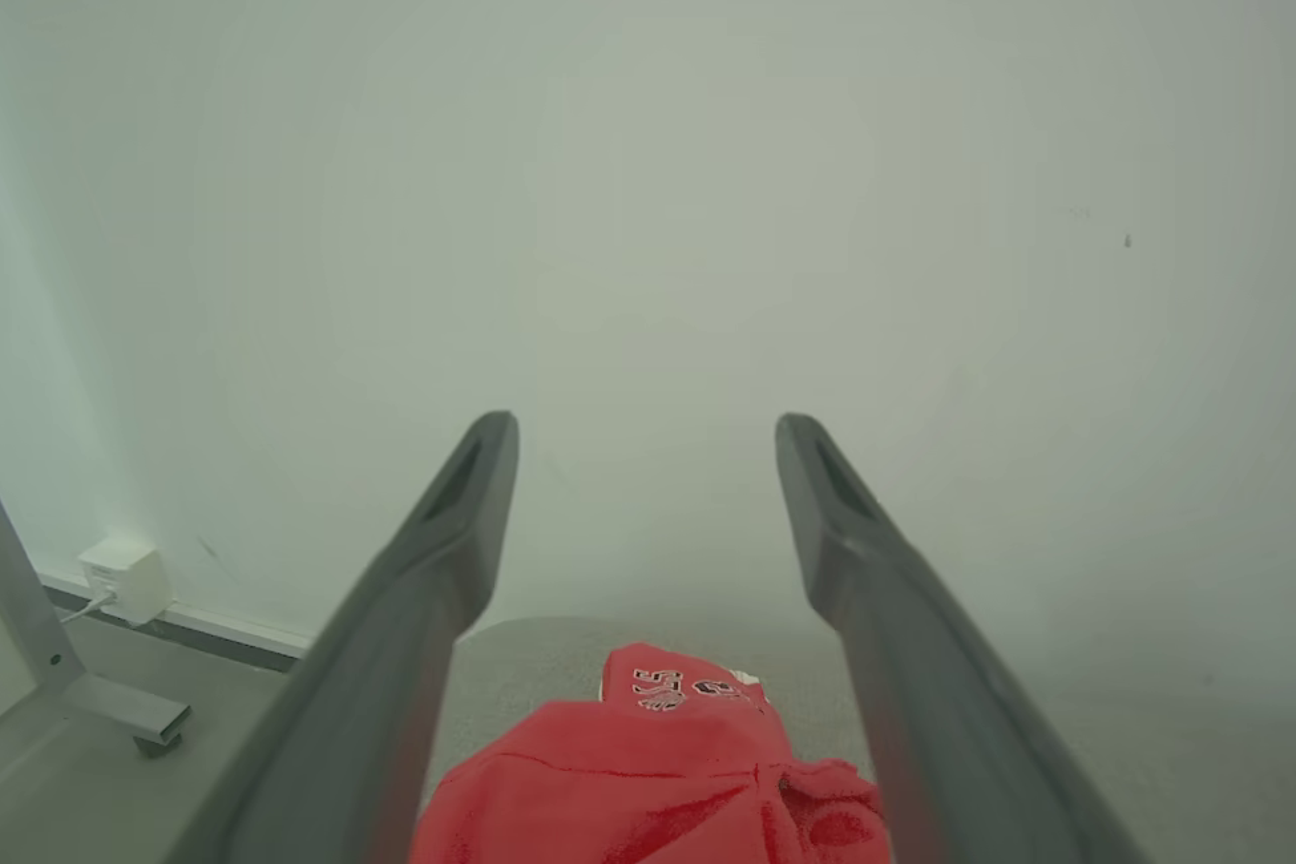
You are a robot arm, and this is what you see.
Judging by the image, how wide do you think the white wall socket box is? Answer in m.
0.10
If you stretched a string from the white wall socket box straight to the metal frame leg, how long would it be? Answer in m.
0.13
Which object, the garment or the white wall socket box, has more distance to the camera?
white wall socket box
